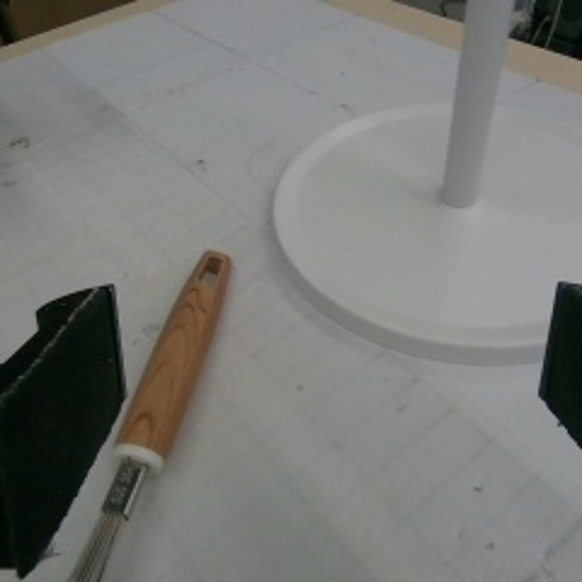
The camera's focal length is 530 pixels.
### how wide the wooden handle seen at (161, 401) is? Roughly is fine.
0.02 meters.

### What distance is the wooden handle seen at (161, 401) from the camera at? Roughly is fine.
0.21 meters.

